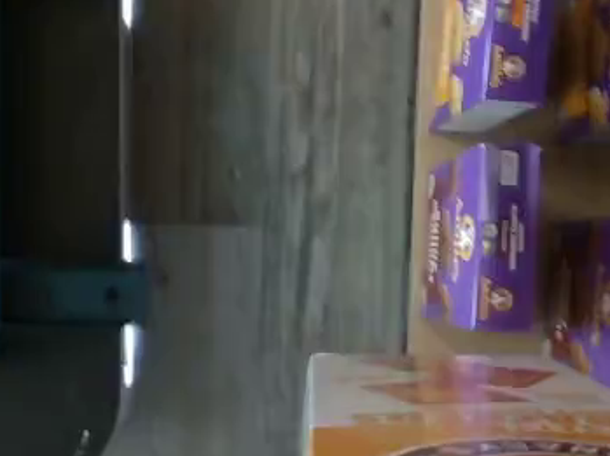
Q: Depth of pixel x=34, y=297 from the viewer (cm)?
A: 66.7 cm
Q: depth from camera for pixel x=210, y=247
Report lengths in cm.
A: 104.1 cm
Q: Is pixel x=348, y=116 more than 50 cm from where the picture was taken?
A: yes
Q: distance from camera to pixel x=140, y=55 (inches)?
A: 41.0 in
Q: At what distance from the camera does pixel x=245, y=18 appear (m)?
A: 1.052 m
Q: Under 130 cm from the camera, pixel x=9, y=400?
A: yes
